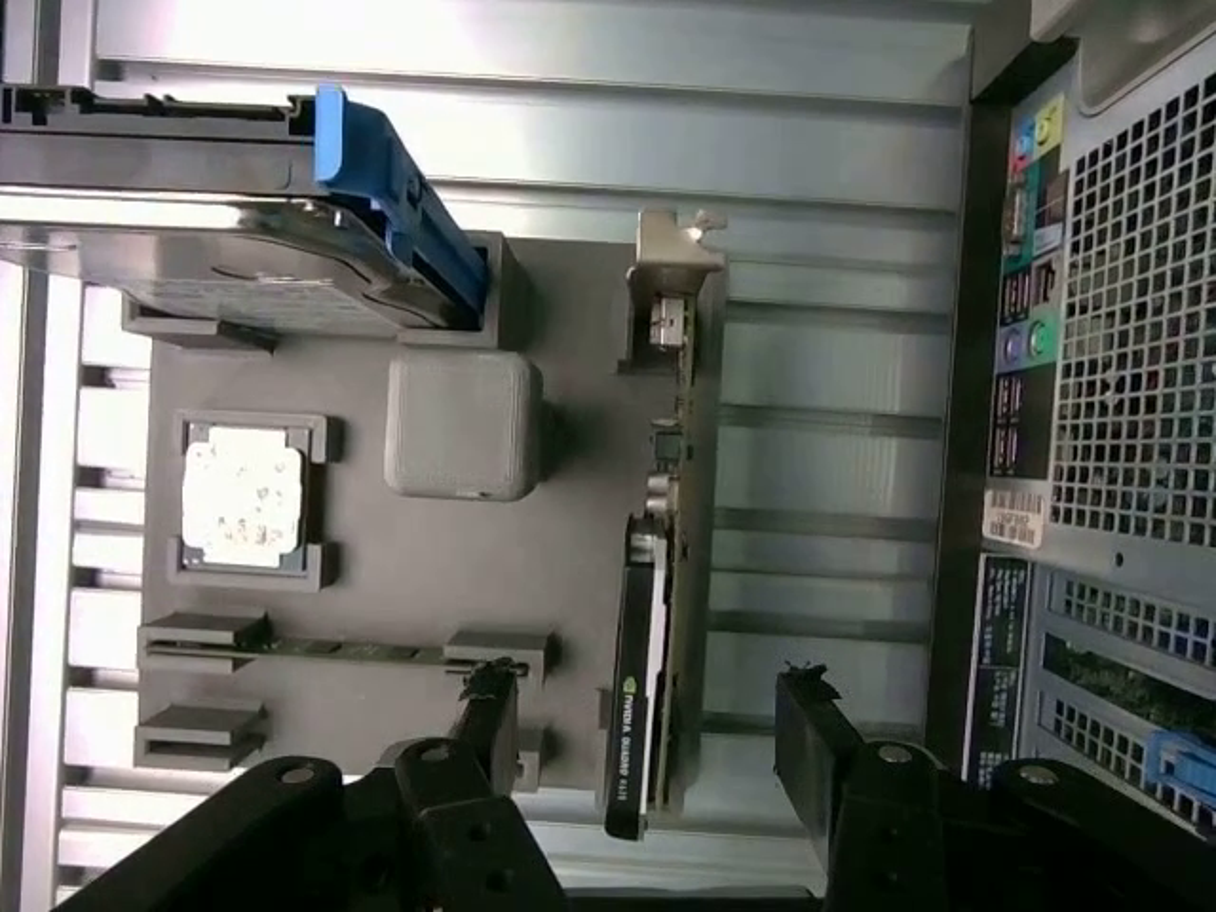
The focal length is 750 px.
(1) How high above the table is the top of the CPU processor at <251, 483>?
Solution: around 2.4 cm
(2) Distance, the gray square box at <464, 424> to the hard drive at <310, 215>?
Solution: around 4.9 cm
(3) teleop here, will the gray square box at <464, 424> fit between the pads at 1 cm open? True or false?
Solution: false
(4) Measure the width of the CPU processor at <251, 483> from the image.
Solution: around 4.7 cm
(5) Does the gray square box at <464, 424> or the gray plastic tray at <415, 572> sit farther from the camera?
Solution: the gray plastic tray
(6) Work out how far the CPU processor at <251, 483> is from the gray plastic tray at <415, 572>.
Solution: around 6.7 cm
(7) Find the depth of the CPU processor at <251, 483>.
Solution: around 27.1 cm
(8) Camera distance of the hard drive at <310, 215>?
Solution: around 14.0 cm
